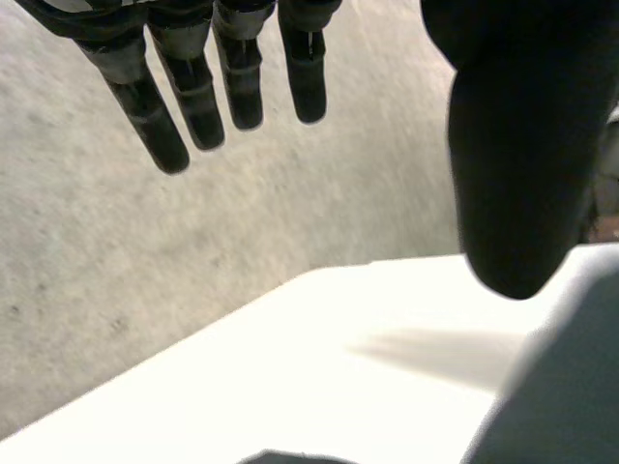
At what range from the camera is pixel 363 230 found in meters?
1.087

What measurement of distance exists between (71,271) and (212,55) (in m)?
0.499

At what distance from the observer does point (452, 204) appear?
5.043ft

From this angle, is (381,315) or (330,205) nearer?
(381,315)

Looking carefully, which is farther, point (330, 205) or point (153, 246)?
point (330, 205)

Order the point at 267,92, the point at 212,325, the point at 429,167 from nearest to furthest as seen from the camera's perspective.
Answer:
the point at 212,325 < the point at 267,92 < the point at 429,167

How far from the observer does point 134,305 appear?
616 mm

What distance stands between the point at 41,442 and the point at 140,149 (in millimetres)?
444

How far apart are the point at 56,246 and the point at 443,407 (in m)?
0.547

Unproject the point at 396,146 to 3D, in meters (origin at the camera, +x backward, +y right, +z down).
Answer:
(-1.266, 0.285, -0.297)

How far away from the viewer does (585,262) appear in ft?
1.582

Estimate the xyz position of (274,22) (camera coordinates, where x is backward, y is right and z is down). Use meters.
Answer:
(-0.918, -0.088, -0.518)

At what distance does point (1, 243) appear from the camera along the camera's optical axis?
1.645 ft

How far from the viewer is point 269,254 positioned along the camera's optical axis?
829 millimetres

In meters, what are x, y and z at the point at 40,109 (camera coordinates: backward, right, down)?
(-0.549, -0.395, -0.184)

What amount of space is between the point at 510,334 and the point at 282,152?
0.653 m

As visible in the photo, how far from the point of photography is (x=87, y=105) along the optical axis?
1.954 ft

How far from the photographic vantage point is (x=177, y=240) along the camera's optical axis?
0.680 m

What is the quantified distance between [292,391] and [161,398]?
0.599 ft

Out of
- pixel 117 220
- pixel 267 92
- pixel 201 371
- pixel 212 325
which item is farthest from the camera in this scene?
pixel 267 92

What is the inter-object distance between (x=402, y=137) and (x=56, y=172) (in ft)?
3.438

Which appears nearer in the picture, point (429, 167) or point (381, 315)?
point (381, 315)

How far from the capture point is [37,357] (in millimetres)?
516
